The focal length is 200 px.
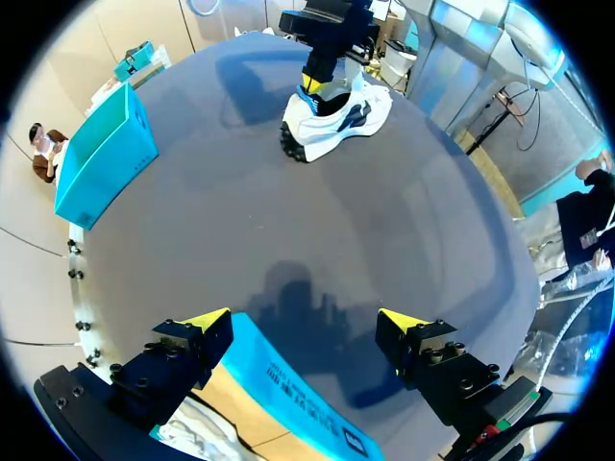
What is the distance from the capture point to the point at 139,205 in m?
0.330

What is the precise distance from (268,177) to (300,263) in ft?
0.536

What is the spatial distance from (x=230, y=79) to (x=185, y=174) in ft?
1.201

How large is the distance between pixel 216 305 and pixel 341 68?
2.343 ft

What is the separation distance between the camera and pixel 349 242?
319 millimetres

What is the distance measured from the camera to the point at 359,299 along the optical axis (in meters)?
0.294

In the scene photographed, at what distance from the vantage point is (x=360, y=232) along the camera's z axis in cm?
32.4

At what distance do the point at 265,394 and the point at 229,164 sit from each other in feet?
1.216

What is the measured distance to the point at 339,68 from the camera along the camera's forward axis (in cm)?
47.6

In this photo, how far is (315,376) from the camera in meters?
0.258

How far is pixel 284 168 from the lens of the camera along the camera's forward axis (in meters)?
0.355

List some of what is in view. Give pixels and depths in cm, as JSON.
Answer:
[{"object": "shoe", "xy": [332, 115], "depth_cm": 28.8}]

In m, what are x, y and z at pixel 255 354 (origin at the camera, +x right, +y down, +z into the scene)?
(-0.057, 0.136, 0.198)

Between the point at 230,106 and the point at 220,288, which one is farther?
the point at 230,106

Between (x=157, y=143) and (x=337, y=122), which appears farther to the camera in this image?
(x=157, y=143)

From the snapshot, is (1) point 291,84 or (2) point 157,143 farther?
(1) point 291,84

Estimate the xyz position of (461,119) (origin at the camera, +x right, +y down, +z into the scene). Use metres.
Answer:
(0.670, -0.498, 0.570)

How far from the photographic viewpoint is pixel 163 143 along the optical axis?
1.236ft
